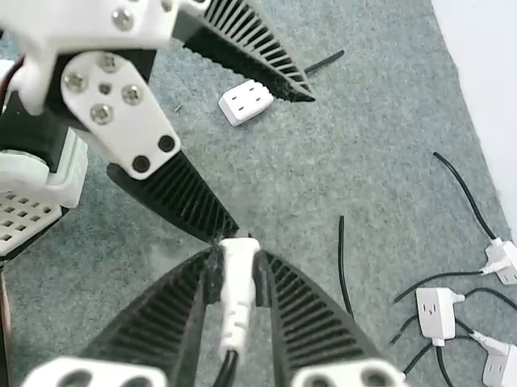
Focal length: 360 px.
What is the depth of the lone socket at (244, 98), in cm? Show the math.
True size: about 3.2 cm
Endpoints: (237, 86), (254, 115)
Size in the image = sqrt((254 - 237)^2 + (115 - 86)^2) = 34 px
Distance from the camera = focal length * true size / size in the image = 360 * 3.2 / 34 = 33.9 cm
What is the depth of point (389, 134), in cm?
44.4
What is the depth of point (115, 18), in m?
0.098
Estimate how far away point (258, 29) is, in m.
0.138
